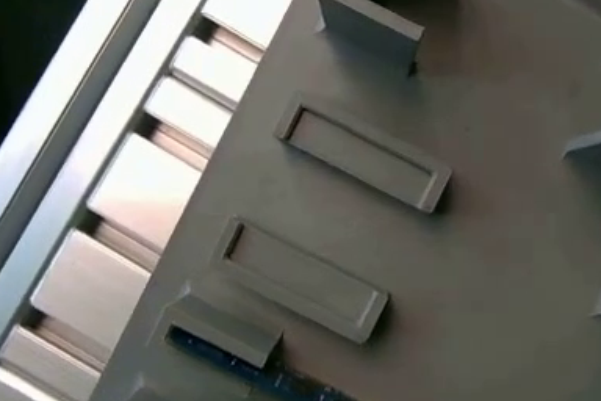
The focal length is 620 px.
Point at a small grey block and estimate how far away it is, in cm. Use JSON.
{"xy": [318, 129], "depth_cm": 20.2}
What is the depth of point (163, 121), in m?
0.217
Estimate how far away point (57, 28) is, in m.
1.011
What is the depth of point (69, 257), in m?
0.216
